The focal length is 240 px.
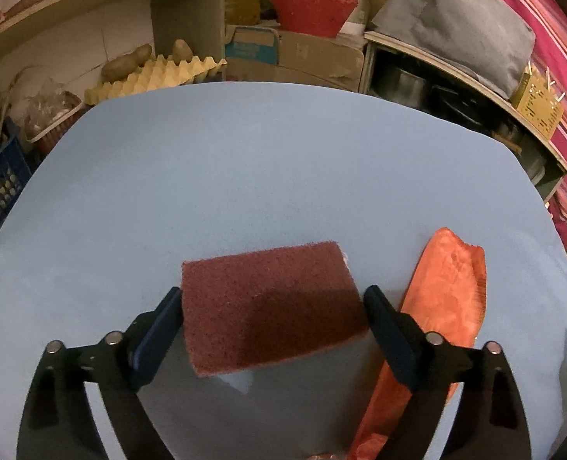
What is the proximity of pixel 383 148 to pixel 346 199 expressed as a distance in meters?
0.081

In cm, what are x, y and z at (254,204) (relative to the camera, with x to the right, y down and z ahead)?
(-1.8, -1.6, 15.1)

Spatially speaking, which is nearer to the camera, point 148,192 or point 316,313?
point 316,313

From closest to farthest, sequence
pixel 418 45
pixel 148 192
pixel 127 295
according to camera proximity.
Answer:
pixel 127 295, pixel 148 192, pixel 418 45

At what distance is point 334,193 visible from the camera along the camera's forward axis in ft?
0.528

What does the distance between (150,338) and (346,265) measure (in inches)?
3.81

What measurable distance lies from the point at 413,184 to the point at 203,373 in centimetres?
19.4

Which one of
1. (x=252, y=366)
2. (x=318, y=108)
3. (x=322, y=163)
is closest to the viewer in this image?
(x=252, y=366)

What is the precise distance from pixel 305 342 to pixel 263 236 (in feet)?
0.215

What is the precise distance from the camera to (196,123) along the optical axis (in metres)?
0.200

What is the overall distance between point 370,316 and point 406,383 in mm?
42

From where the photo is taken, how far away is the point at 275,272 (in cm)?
11.3

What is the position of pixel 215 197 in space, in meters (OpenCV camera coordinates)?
(-0.045, -0.022, 0.152)

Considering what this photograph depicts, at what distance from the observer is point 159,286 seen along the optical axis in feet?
0.380

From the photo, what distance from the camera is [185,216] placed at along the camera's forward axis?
0.142 metres

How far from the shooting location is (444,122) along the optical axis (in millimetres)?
253

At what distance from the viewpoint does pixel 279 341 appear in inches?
3.79

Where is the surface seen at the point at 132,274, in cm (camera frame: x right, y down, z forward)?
(-8.7, 2.7, 11.7)

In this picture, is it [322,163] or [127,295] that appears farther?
[322,163]

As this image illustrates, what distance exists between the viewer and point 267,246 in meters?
0.135

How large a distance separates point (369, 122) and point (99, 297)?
27.2 cm

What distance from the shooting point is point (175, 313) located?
0.308ft

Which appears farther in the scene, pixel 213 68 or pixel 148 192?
pixel 213 68
